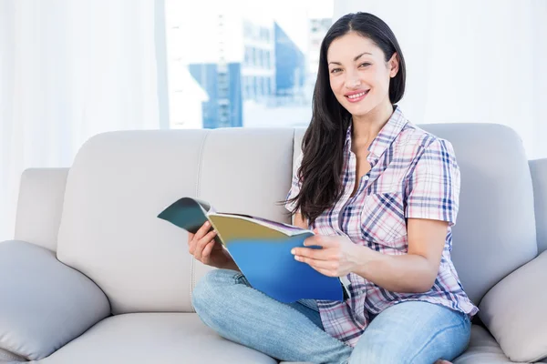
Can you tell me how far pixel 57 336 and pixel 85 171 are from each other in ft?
1.83

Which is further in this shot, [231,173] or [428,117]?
[428,117]

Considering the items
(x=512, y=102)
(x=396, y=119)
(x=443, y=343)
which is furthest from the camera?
(x=512, y=102)

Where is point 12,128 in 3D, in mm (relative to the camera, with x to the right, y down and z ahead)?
(-1250, -255, 3156)

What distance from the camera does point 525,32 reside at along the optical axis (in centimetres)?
260

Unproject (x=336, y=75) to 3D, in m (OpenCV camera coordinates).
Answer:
(0.16, -0.28, 1.71)

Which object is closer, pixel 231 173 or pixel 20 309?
pixel 20 309

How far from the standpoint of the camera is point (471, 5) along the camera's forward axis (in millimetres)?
2631

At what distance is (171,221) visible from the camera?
1472 millimetres

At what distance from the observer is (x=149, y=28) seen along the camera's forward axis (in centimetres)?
304

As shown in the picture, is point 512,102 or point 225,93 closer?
point 512,102

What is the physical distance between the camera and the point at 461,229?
1.81 metres

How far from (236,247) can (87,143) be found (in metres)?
0.95

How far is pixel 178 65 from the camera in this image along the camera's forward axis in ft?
11.3

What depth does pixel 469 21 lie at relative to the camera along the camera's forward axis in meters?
2.63

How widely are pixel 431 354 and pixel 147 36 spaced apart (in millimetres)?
2150

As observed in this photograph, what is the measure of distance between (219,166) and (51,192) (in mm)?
560

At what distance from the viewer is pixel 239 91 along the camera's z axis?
3533 mm

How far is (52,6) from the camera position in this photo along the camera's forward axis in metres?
3.09

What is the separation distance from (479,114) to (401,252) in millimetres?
1255

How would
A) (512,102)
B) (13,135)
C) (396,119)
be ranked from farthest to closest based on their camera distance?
(13,135)
(512,102)
(396,119)

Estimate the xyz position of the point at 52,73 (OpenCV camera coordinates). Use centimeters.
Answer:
(-104, -51, 311)

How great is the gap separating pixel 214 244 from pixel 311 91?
1964mm
